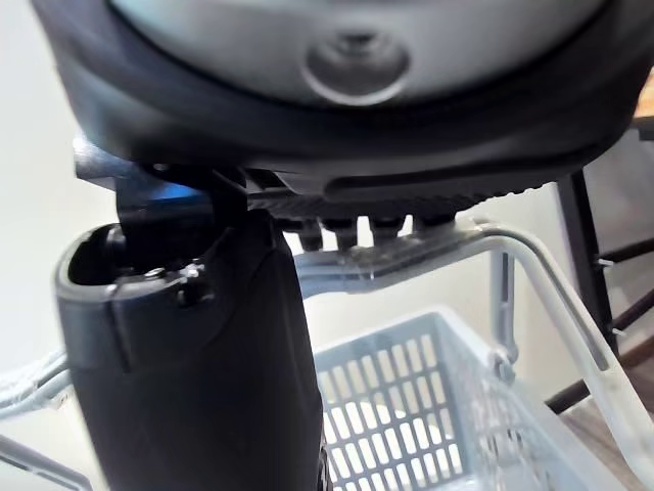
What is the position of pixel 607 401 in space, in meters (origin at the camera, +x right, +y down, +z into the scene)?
(0.115, 0.064, 0.128)

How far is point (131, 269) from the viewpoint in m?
0.06

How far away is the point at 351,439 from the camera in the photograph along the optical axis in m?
0.32

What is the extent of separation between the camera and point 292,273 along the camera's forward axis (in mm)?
75

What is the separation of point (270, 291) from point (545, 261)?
115mm

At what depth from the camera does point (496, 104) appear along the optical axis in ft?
0.16

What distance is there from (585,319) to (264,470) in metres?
0.13

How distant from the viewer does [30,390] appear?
138mm

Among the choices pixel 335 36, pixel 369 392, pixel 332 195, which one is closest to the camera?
pixel 335 36

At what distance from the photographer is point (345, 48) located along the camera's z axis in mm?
43

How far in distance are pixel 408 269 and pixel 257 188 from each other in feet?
0.18

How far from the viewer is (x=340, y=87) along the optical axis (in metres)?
0.05

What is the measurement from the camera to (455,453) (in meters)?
0.32

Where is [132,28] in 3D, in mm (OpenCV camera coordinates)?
(-27, -30, 41)

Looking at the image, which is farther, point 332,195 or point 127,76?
point 332,195

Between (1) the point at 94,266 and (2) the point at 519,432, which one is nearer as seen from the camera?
(1) the point at 94,266

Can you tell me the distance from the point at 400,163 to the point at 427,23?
20 mm

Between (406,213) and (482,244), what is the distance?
0.04 meters

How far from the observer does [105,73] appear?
0.04m

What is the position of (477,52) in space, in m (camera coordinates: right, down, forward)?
(0.020, -0.028, 0.043)

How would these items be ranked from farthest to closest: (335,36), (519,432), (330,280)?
(519,432)
(330,280)
(335,36)

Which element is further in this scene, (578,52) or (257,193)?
(257,193)

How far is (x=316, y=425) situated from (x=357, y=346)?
23.5 cm
